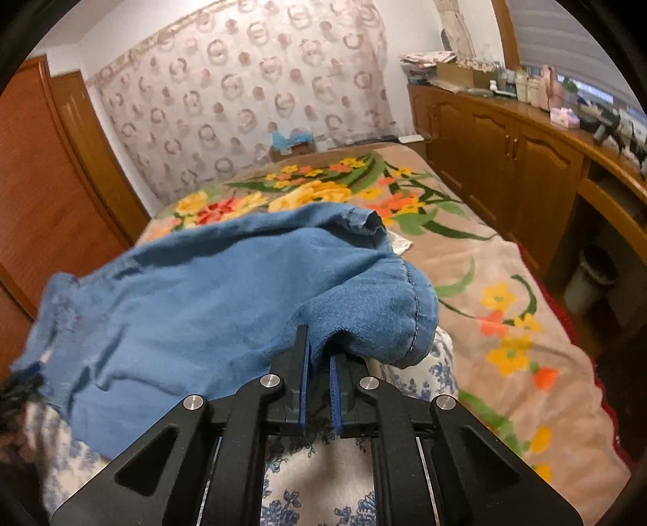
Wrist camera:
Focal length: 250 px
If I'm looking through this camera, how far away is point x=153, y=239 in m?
1.011 metres
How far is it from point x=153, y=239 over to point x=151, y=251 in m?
0.971 metres
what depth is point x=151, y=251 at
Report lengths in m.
0.251 metres
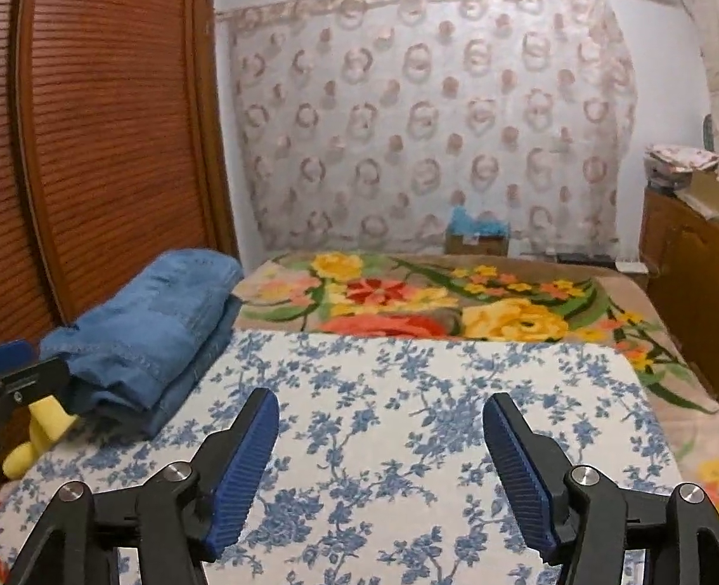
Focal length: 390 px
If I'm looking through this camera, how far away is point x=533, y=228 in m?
1.930 metres
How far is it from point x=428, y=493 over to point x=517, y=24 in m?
2.087 metres
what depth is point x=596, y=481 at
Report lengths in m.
0.067 metres
